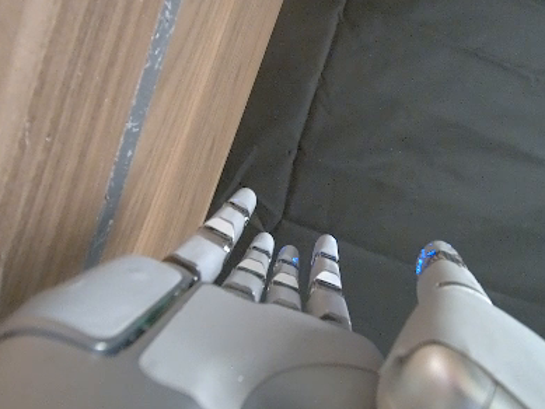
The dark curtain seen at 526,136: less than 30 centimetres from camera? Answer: Nope
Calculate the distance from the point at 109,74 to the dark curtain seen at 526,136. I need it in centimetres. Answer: 52.5 centimetres
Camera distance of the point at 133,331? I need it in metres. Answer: 0.064 metres
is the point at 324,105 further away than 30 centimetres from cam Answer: Yep
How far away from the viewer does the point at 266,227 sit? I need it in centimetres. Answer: 48.4 centimetres
